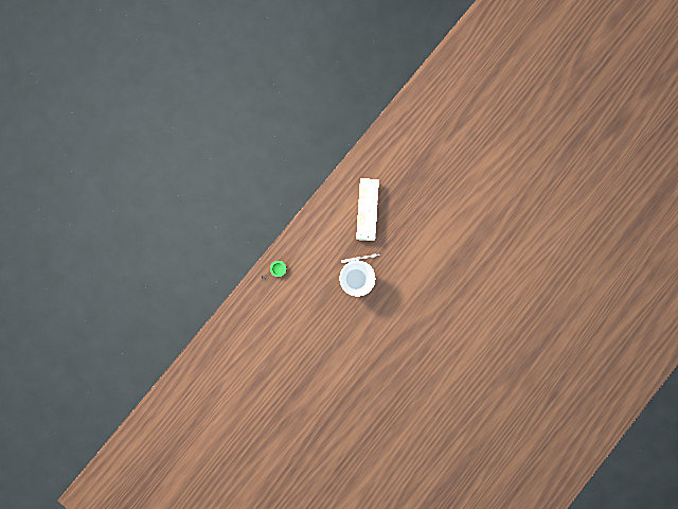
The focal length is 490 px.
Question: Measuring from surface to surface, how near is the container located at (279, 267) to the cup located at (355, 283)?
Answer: ~123 millimetres.

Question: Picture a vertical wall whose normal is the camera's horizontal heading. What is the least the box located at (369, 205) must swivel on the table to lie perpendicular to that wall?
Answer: ~6 deg.

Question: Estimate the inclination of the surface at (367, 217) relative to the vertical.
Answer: ~90 deg.

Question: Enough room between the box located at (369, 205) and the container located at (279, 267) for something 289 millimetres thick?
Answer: No.

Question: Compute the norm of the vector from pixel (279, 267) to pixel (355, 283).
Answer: ~168 millimetres.

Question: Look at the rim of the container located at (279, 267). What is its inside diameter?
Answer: ~25 millimetres.

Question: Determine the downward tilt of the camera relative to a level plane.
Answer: ~86 deg.

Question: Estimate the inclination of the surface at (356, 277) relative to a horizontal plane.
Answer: ~1 deg.

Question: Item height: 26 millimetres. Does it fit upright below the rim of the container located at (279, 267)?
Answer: No.

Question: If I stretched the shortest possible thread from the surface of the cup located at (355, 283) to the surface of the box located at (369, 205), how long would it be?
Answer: ~56 millimetres.

